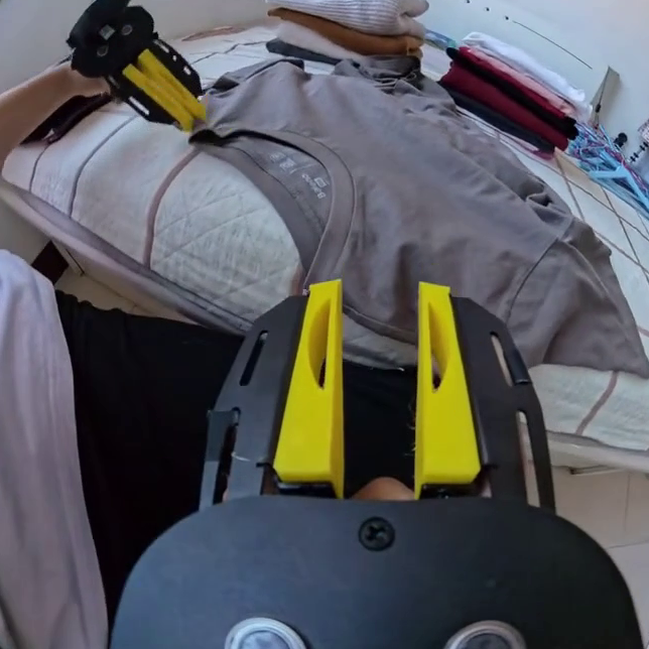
For this image, determine the depth of the quilted bed located at x=202, y=222. (Unit: centimetres) Reply in plain English.
The distance from the camera to the quilted bed located at x=202, y=222 is 28.2cm.
Which of these is closer to the viewer: the brown short sleeve located at x=404, y=161 or the spot at x=173, y=381? Reply in plain English.
Of the brown short sleeve located at x=404, y=161 and the spot at x=173, y=381, nearest the camera position is the spot at x=173, y=381.
depth of the spot at x=190, y=186
(Unit: centimetres) Reply in plain English.
The spot at x=190, y=186 lies at roughly 28.6cm from the camera.
Quick one: the spot at x=389, y=308 or the spot at x=187, y=261, which is farther out from the camera? Reply in plain English.
Of the spot at x=187, y=261 and the spot at x=389, y=308, the more distant from the viewpoint is the spot at x=187, y=261.
